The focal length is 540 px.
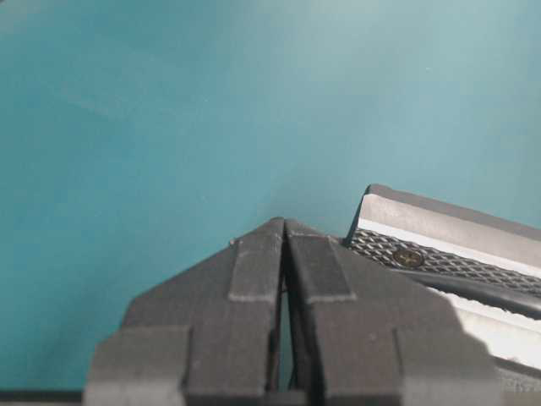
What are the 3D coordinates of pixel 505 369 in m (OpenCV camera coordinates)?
(0.042, 0.029, 0.092)

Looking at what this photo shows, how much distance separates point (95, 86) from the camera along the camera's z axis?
0.907 feet

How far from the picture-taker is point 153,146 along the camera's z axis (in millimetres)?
257

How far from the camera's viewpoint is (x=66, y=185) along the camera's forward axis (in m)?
0.238

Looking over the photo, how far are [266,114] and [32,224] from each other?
0.126m

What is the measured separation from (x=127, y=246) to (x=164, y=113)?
0.486 feet

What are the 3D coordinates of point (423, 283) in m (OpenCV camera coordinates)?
(0.038, 0.019, 0.124)

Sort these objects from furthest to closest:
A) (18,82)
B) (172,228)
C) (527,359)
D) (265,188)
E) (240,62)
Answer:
(240,62) → (18,82) → (265,188) → (172,228) → (527,359)

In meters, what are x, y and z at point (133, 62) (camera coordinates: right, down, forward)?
(-0.069, -0.075, 0.291)

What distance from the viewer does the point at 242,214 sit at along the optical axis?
0.241 m

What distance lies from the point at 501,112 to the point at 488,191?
63 millimetres

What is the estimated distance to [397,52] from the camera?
0.325m

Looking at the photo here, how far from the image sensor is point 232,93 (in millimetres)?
286

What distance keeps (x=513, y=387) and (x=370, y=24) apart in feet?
0.948

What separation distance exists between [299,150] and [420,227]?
0.099 meters

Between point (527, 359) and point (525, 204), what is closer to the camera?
point (527, 359)

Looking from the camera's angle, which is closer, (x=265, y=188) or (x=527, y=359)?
(x=527, y=359)

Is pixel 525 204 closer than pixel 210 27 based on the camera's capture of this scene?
Yes

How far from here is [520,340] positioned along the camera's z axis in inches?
3.50

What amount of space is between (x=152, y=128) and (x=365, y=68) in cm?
13.1

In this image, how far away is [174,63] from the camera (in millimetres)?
295

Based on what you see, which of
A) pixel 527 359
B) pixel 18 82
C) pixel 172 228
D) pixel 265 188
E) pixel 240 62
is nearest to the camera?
pixel 527 359

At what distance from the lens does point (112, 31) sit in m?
0.304
